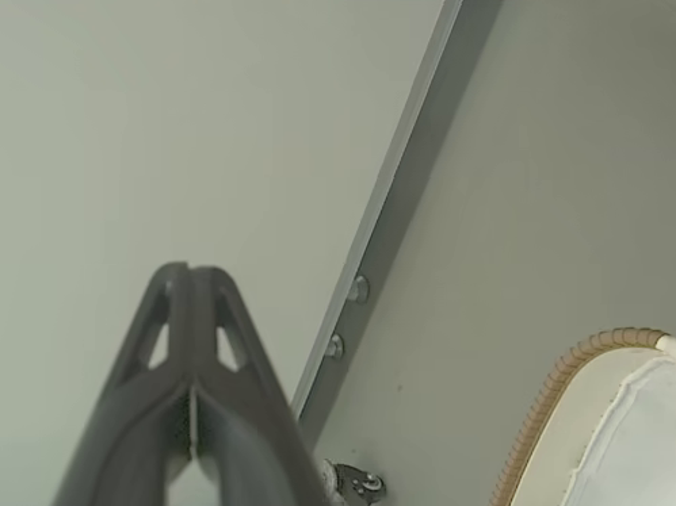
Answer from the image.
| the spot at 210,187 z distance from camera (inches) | 29.0 |
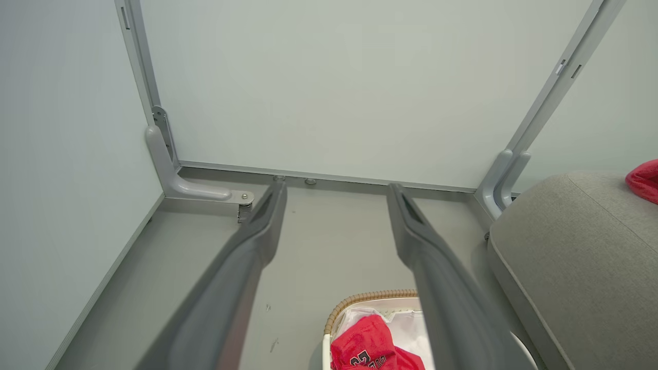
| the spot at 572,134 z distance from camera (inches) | 29.0 |
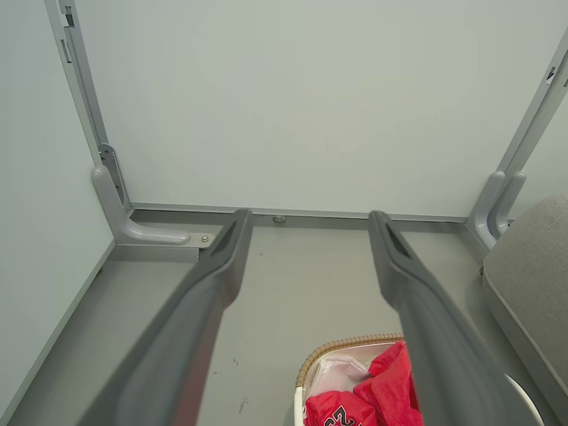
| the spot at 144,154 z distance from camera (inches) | 28.4 |
